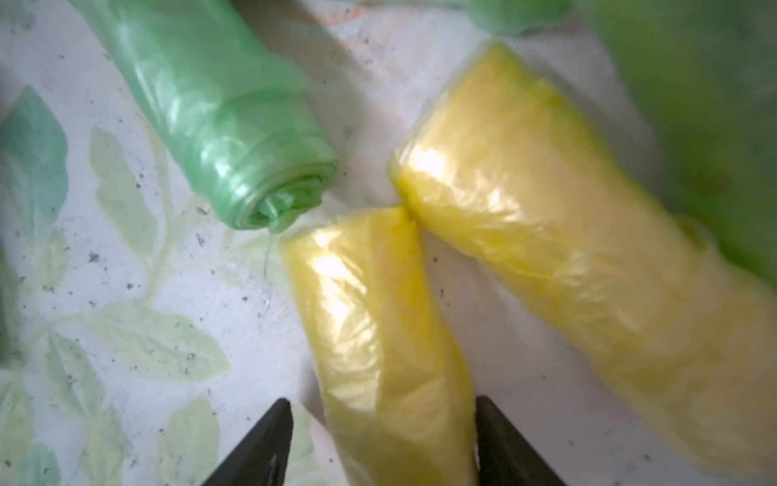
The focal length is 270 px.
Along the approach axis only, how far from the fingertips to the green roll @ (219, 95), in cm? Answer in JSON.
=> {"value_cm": 0.7}
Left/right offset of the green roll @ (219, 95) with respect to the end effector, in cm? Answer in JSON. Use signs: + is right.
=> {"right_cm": -3.7}
